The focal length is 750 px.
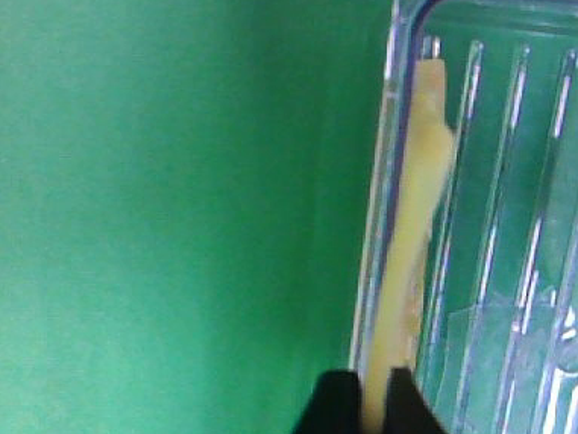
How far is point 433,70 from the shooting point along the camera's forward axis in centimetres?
16.5

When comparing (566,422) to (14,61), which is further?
(566,422)

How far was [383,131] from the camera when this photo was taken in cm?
16.8

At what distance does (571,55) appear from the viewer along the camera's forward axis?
6.69 inches

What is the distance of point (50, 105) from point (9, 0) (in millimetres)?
22

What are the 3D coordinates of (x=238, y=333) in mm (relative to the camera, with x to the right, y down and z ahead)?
(-12, 28, 185)

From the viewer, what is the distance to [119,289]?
17.9 centimetres

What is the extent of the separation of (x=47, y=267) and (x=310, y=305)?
0.061 meters

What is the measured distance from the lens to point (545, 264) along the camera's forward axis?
185 mm

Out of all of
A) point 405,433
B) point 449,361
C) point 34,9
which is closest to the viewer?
point 405,433

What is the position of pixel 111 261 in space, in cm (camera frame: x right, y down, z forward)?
(-4.0, 1.0, 17.7)

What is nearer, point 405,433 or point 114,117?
point 405,433

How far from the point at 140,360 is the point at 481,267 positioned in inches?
3.41

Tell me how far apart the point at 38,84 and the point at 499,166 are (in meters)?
0.105

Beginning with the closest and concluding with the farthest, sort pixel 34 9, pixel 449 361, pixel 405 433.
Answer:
pixel 405 433 → pixel 34 9 → pixel 449 361

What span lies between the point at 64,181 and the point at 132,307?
3.3 centimetres

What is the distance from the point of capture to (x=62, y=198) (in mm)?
172

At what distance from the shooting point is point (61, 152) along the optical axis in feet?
0.555

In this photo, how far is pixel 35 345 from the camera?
18.2 centimetres

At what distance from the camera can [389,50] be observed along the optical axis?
16.5 centimetres

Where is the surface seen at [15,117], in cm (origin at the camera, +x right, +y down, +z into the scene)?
(-5.7, -2.1, 16.7)

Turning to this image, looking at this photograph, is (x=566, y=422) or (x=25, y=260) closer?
(x=25, y=260)
